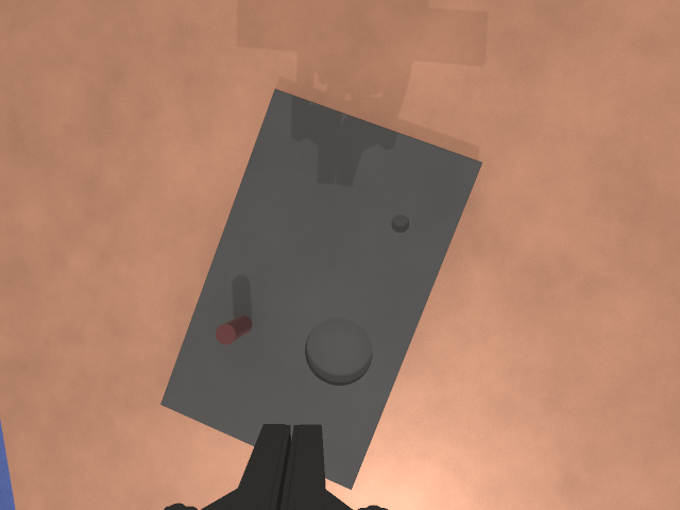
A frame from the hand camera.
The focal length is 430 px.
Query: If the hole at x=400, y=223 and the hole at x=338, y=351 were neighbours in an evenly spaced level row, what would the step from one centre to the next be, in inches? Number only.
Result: 3.1
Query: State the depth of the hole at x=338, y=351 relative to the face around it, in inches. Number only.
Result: 0.2
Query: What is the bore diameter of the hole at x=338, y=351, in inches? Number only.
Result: 1.5
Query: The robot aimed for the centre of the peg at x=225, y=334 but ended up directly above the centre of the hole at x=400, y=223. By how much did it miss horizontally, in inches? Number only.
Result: 4.1
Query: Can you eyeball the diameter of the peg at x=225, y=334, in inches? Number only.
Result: 0.4
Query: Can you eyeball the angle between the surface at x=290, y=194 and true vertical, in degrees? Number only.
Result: 90
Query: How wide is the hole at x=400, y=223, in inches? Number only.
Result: 0.4
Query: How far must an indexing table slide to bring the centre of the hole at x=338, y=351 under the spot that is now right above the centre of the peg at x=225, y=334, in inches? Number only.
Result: 2.2
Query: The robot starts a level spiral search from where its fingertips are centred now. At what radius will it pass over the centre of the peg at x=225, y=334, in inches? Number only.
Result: 2.2
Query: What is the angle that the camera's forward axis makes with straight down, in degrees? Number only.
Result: 7
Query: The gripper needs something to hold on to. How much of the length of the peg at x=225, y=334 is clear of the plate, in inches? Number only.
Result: 1.0
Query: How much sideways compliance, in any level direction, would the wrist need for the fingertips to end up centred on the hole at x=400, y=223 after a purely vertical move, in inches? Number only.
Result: 3.1
